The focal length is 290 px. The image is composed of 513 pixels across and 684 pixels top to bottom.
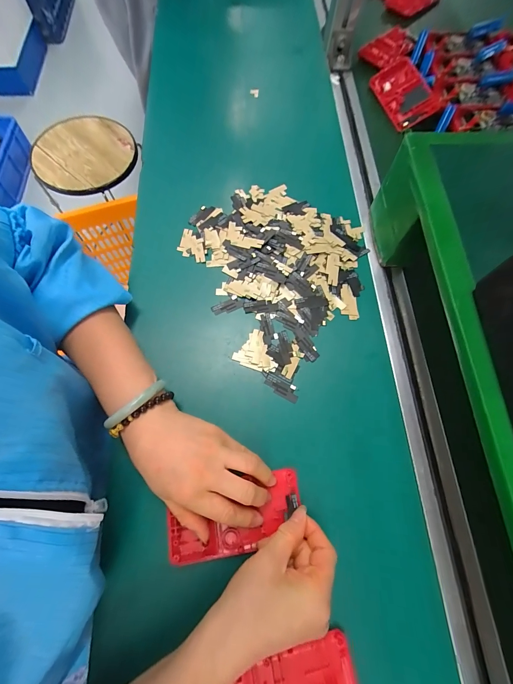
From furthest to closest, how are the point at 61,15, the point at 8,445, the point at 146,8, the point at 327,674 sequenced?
the point at 61,15, the point at 146,8, the point at 327,674, the point at 8,445

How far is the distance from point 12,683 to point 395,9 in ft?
3.23

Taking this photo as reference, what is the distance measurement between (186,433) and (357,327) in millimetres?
221

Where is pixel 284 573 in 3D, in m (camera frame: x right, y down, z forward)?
(0.021, 0.174, 0.221)

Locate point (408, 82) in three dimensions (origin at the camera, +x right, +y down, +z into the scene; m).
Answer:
(0.232, -0.396, 0.448)

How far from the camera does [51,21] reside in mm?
1665

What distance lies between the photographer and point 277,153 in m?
0.94

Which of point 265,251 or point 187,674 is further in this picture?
point 265,251

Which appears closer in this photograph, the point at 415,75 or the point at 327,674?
the point at 327,674

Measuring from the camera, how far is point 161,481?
241mm

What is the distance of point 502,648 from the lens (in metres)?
0.26

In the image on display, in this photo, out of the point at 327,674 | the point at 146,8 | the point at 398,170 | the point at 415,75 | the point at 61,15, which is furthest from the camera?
the point at 61,15

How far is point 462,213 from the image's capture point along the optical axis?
1.151 ft

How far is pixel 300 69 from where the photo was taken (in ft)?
1.91

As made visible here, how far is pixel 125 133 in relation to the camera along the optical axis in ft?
2.81

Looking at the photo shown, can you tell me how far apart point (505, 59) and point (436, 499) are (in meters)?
0.68

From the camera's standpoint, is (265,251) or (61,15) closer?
(265,251)

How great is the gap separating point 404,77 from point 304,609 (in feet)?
2.19

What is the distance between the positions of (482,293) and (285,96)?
0.66 meters

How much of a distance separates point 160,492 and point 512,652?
33.7 centimetres

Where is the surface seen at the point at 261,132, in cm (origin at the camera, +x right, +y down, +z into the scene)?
(1.5, -63.0, 88.5)

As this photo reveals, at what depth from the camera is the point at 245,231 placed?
14.87 inches

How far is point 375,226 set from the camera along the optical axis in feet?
1.20
